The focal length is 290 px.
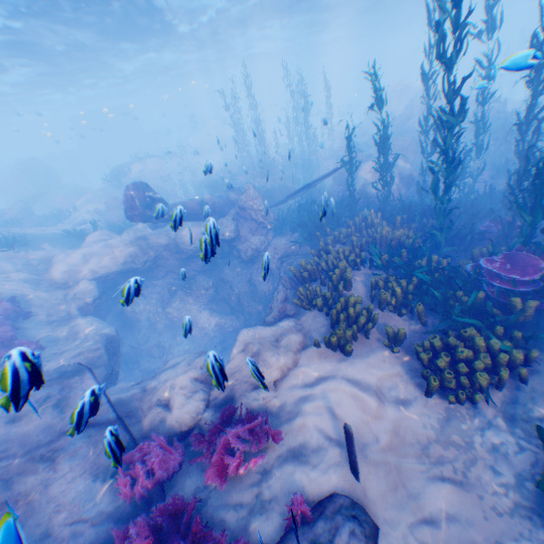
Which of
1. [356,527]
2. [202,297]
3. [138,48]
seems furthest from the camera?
[138,48]

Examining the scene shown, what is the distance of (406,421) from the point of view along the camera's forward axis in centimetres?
509

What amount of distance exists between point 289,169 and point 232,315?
52.8 feet

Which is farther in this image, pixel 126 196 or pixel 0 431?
pixel 126 196

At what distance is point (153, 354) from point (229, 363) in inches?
387

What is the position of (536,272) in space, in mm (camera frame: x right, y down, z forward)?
(5174, 12, 5683)

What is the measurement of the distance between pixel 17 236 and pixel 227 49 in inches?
1289

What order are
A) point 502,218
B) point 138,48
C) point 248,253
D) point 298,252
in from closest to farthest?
point 502,218 < point 298,252 < point 248,253 < point 138,48

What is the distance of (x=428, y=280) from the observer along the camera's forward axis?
676cm

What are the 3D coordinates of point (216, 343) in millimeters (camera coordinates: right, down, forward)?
(-3229, 4134, 16783)

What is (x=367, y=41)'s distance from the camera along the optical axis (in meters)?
50.9

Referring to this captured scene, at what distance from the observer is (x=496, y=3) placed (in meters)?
9.47

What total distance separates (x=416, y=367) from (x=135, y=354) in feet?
44.8

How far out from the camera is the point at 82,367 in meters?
6.86

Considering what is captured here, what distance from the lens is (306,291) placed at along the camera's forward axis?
25.8 ft

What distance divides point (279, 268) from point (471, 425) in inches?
293

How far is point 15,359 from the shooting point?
271 centimetres

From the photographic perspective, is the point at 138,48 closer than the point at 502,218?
No

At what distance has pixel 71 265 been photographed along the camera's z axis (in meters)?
14.2

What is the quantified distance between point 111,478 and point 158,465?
863 mm

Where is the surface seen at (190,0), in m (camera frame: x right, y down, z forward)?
(-5.55, -18.51, 20.06)

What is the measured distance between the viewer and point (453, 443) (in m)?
4.74
